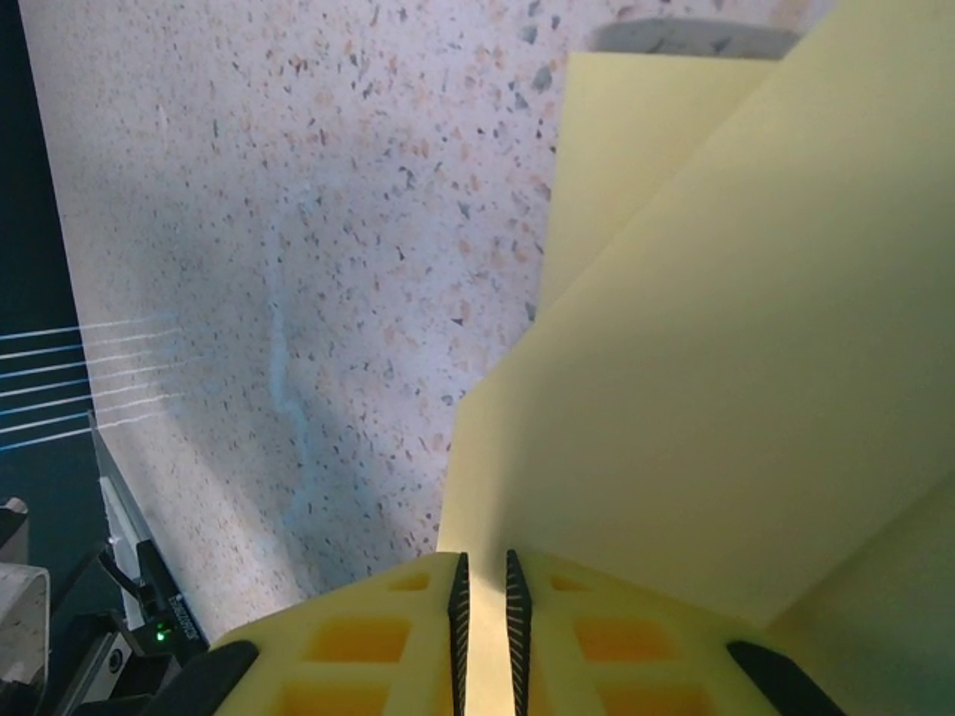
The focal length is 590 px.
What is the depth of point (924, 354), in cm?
5.1
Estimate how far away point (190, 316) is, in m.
0.249
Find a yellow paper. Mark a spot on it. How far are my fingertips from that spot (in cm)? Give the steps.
Where the fingertips would meet: pixel (488, 580), depth ≈ 9.3 cm
Yellow paper: pixel (727, 403), depth ≈ 6.4 cm
Forward = object depth - fingertip depth = 6.4 - 9.3 = -2.9 cm
Right of the fingertips ≈ 2.6 cm
Down from the fingertips ≈ -3.0 cm
Distance = √(forward² + right² + down²) = √((-2.9)² + 2.6² + (-3.0)²) = 4.9 cm
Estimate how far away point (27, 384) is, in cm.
55.0
